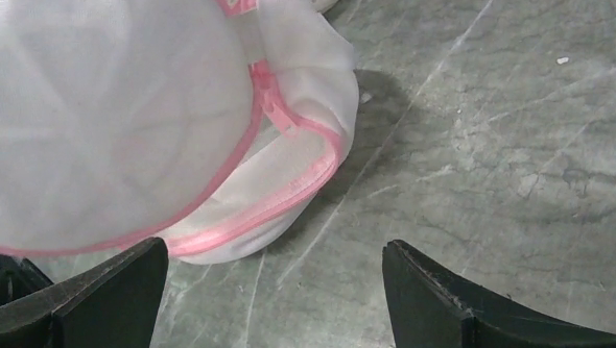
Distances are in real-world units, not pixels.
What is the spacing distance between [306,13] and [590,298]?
0.168 metres

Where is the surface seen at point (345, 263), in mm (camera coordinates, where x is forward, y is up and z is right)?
(245, -49, 20)

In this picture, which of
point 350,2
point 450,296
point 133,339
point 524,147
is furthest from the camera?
point 350,2

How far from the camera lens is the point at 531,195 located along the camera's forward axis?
19.9 centimetres

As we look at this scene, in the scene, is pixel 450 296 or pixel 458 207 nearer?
pixel 450 296

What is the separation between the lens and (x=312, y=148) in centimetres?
23.0

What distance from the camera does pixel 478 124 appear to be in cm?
22.0

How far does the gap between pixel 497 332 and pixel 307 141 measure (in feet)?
0.552

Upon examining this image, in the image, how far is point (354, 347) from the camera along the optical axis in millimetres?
230

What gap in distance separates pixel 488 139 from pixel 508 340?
16.7 cm

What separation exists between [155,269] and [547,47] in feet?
0.633

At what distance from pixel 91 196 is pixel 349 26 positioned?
0.180 m

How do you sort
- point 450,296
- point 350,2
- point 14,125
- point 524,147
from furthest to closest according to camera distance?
point 350,2
point 524,147
point 14,125
point 450,296

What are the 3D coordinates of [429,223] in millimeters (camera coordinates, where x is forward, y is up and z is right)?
(223, -24, 59)

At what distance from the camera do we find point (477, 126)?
8.68 inches

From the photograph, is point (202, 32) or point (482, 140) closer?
point (202, 32)

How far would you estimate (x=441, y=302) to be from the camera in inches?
3.59

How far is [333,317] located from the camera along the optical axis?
241 mm

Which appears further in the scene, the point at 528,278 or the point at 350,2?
the point at 350,2

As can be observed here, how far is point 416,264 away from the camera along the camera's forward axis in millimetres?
114

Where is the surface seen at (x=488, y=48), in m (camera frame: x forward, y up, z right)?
(0.227, 0.061, 0.088)

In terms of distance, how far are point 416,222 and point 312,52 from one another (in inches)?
3.81

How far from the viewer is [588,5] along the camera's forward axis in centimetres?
20.4
